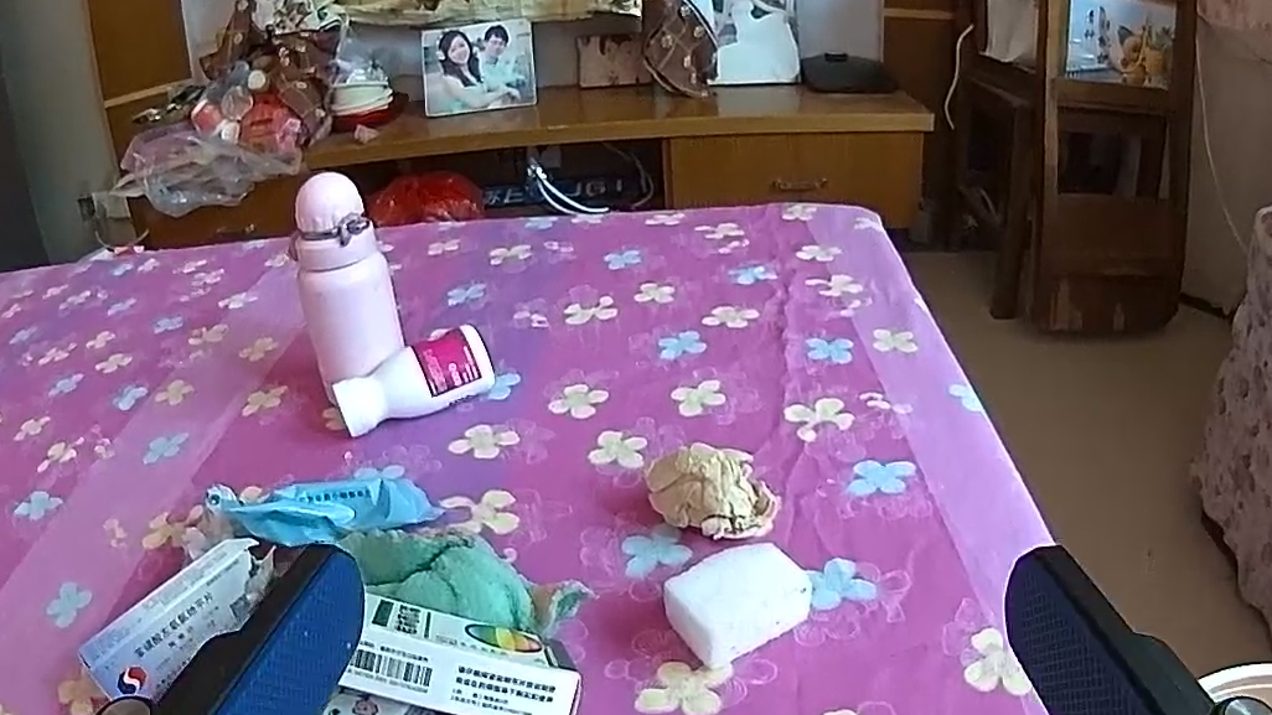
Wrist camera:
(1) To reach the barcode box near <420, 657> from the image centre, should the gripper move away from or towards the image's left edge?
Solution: towards
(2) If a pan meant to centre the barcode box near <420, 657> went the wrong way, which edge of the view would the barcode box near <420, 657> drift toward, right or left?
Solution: left
